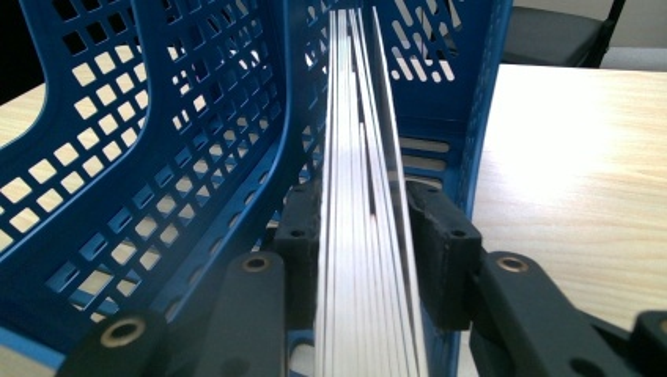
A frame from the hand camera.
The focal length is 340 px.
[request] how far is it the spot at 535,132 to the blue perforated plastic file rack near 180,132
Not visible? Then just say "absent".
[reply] 28.3 centimeters
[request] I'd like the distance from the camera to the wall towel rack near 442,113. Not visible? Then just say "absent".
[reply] absent
